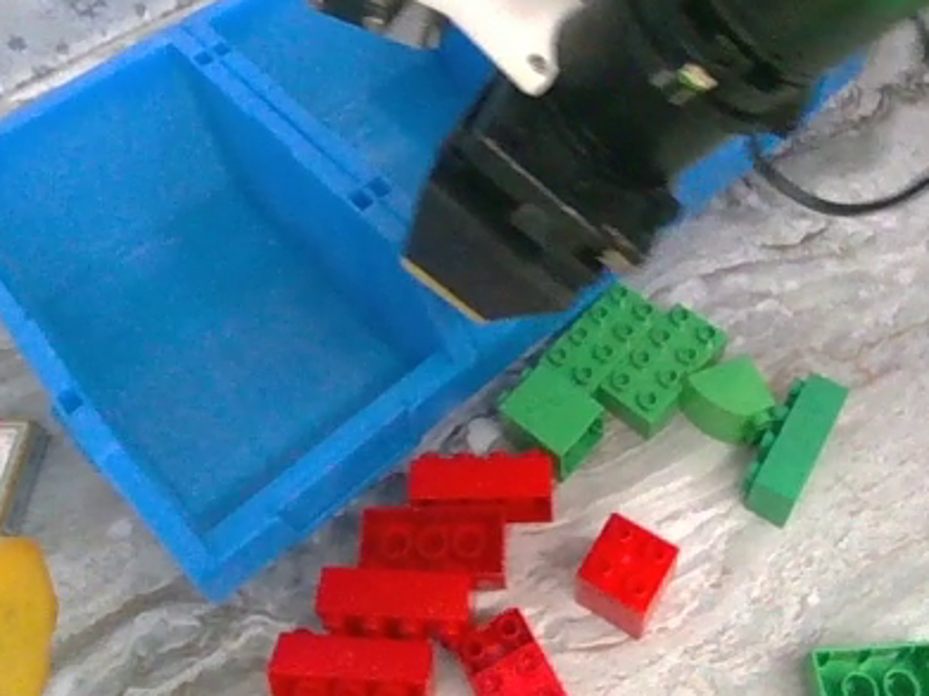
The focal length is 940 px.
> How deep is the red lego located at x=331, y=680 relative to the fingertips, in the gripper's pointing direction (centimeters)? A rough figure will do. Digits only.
18
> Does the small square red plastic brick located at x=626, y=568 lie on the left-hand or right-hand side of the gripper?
right
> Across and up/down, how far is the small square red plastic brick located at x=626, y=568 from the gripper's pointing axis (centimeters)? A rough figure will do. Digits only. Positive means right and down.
[5, 21]
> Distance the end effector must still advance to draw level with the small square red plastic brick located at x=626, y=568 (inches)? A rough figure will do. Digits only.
8
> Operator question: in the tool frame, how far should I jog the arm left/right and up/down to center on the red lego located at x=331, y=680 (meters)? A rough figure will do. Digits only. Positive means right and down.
[-0.07, 0.24]
